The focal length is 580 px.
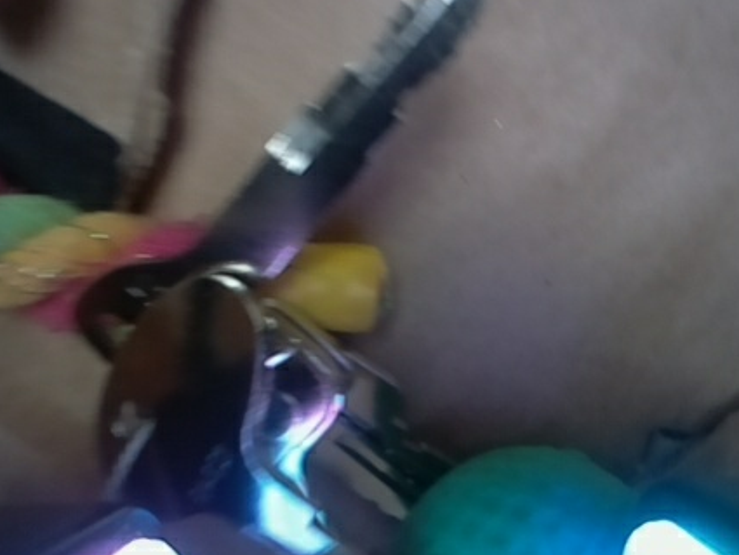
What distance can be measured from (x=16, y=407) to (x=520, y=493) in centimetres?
7.0

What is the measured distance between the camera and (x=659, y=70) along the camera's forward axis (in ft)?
0.253

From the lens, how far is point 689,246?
0.271 ft

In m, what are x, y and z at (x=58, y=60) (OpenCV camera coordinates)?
(-0.042, -0.029, 0.077)

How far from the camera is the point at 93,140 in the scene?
0.078 m

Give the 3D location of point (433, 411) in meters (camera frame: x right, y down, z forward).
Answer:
(0.011, 0.022, 0.093)

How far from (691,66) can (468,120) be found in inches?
1.20

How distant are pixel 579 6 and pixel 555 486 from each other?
2.41 inches

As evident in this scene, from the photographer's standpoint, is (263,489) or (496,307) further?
(496,307)

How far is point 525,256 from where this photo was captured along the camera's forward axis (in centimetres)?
8.6

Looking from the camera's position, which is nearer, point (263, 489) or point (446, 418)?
point (263, 489)

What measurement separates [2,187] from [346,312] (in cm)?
4.9

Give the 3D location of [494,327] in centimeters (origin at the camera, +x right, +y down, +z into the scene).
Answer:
(2.0, 0.8, 8.9)

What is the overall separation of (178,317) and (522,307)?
0.165 ft

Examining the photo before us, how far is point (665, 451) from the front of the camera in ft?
0.291

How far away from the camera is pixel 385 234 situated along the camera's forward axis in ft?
0.285

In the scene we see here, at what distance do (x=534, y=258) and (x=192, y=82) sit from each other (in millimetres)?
55

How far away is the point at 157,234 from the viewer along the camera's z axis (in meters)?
0.080

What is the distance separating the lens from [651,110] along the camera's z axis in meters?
0.079

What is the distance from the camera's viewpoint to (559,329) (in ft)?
0.289
